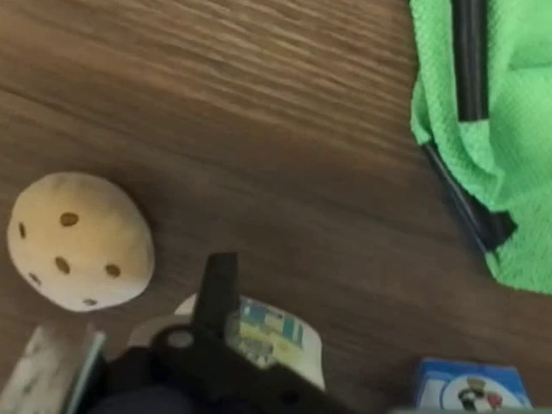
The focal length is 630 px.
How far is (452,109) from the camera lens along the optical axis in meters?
0.20

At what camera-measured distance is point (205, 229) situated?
0.772ft

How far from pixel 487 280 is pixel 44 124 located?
17.0 centimetres

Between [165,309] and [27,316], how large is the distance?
0.187ft

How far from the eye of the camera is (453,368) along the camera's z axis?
244 millimetres

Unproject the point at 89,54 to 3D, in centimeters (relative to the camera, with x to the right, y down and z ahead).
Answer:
(-6.2, -5.1, 21.4)

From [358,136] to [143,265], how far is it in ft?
0.29

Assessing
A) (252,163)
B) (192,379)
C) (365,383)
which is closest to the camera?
(192,379)

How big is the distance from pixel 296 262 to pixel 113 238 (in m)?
0.07

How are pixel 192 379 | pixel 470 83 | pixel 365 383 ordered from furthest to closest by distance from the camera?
pixel 365 383 > pixel 470 83 > pixel 192 379

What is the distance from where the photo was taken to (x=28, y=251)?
216 millimetres

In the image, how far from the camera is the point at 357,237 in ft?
0.76

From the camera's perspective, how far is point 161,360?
110 millimetres

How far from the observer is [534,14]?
19.5 cm

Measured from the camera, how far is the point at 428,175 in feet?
0.72

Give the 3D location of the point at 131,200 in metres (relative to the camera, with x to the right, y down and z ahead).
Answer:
(-0.051, -0.002, 0.224)

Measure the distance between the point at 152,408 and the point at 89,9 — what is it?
0.473 ft

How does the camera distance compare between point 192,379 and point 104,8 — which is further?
point 104,8

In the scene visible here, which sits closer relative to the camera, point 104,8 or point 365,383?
point 104,8

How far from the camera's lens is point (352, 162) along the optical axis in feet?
0.72

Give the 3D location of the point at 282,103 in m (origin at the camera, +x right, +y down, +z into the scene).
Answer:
(0.002, -0.035, 0.214)

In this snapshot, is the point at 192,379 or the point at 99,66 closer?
the point at 192,379

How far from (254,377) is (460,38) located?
0.457ft
